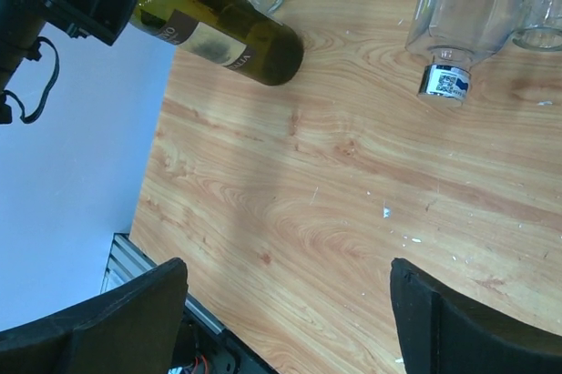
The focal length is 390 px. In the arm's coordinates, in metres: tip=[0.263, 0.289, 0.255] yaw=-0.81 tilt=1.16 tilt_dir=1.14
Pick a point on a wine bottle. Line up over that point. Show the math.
Wine bottle: pixel (219, 29)
Where the gripper would land: (477, 273)
Error right in the image ≈ -0.183 m
Error up in the image ≈ 0.234 m
Image right, in the arm's axes = (cos(yaw), sin(yaw)) = (cos(-0.81), sin(-0.81)) = (0.689, -0.724)
Image up, in the arm's axes = (-sin(yaw), cos(yaw)) = (0.724, 0.689)
Move = error right * image right + error up * image up = -0.183 * (0.689, -0.724) + 0.234 * (0.724, 0.689) = (0.043, 0.294) m
New position = tip + move = (0.263, 0.289) + (0.043, 0.294) = (0.306, 0.583) m
Length of the move = sqrt(0.043^2 + 0.294^2) = 0.297 m
Already lined up (within 0.02 m)? 0.297 >= 0.02, so no
